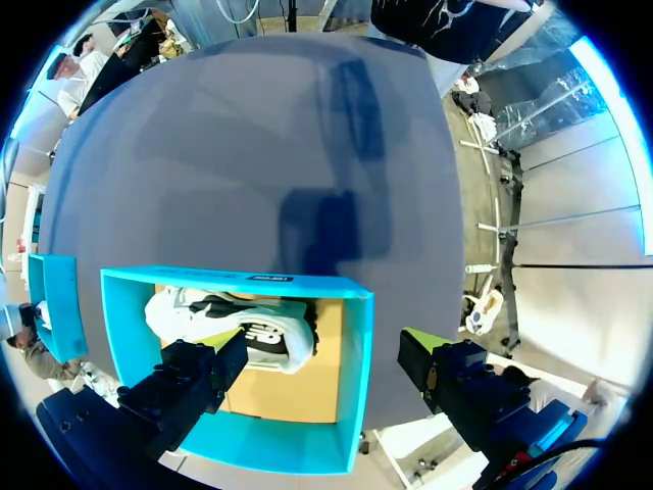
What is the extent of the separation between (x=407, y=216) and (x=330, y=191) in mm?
141

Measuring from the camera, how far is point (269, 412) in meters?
0.316

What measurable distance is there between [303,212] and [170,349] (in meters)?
0.299

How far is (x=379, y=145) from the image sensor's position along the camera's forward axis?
0.356 metres

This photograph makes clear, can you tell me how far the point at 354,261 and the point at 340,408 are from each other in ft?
0.853

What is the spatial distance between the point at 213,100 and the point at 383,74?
38.8 centimetres

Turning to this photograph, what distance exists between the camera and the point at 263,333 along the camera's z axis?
0.282m

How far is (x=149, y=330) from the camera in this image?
0.286 m

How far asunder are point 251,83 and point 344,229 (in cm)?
38.1

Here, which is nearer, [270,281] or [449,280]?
[270,281]

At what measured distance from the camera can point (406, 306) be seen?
34.7 centimetres

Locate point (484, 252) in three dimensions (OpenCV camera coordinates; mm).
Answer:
(1065, 20, 1159)

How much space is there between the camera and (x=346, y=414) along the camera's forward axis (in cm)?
24.9

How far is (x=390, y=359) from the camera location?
13.49 inches

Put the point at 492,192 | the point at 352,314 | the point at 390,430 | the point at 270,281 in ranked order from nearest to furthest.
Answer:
the point at 270,281
the point at 352,314
the point at 390,430
the point at 492,192

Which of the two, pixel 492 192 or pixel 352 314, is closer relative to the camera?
pixel 352 314

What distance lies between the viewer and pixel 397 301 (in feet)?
1.137

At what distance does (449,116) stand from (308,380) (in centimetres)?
176.0

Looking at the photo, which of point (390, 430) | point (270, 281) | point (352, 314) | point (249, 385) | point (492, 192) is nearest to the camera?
point (270, 281)

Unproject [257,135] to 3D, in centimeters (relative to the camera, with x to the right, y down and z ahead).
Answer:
(-12.4, -21.0, 34.3)

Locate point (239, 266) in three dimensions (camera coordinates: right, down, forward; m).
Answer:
(-0.140, 0.028, 0.333)

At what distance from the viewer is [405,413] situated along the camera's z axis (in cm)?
34.1
